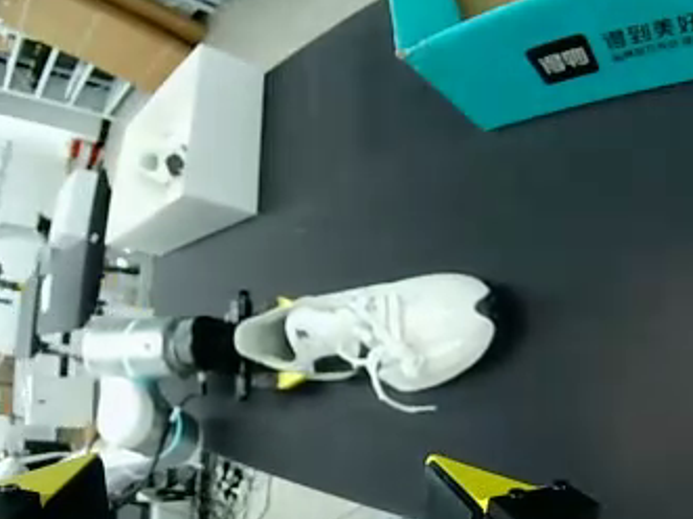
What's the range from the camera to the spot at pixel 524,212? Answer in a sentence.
In camera coordinates, the spot at pixel 524,212 has a depth of 0.41 m.
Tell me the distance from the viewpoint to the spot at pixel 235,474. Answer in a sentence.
In this image, the depth of the spot at pixel 235,474 is roughly 1.81 m.
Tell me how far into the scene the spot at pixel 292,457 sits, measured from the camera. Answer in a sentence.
Relative to the camera, the spot at pixel 292,457 sits at a depth of 0.56 m.
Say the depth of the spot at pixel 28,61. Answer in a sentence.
The spot at pixel 28,61 lies at roughly 3.65 m from the camera.
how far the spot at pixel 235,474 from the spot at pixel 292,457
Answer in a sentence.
As the crow flies, the spot at pixel 235,474 to the spot at pixel 292,457 is 1.50 m.
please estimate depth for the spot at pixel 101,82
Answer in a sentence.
Seen from the camera, the spot at pixel 101,82 lies at a depth of 4.41 m.
